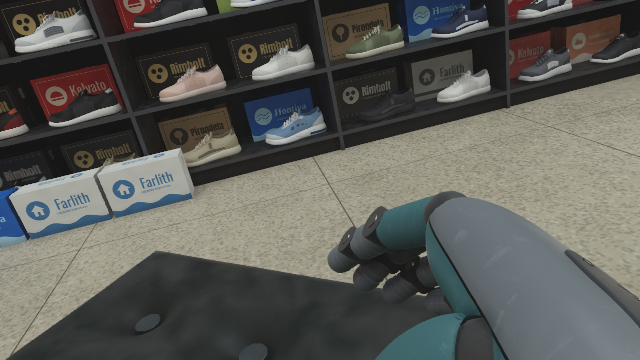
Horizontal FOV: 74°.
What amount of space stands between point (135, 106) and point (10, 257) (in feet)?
2.471

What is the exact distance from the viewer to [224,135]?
198.9cm

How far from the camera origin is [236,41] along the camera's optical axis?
6.321 ft

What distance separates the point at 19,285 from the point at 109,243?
11.59 inches

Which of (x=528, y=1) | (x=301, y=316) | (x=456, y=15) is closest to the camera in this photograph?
(x=301, y=316)

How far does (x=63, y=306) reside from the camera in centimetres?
123.8

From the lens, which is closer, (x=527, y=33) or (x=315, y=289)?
(x=315, y=289)

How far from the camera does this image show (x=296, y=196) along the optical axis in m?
1.631

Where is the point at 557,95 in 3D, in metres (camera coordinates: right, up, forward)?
(1.194, 0.425, 2.142)

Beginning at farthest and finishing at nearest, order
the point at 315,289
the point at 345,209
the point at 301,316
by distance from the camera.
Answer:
the point at 345,209 → the point at 315,289 → the point at 301,316

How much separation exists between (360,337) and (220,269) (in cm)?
17.6

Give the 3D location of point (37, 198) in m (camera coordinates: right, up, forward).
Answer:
(-1.124, -0.074, 1.694)

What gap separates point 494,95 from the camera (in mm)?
2065

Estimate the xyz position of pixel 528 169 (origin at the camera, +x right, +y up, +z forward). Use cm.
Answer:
(71.5, 3.6, 146.1)

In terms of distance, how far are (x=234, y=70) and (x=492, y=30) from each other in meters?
1.230

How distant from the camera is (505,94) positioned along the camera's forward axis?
6.806 feet

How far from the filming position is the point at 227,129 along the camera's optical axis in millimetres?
2059

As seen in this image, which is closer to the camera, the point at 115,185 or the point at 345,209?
the point at 345,209

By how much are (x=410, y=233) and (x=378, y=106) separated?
192.2 cm

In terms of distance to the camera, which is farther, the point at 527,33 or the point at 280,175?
the point at 527,33

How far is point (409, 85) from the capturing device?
2233 millimetres

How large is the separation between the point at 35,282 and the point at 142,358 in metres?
1.358

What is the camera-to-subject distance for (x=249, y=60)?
1.966 metres
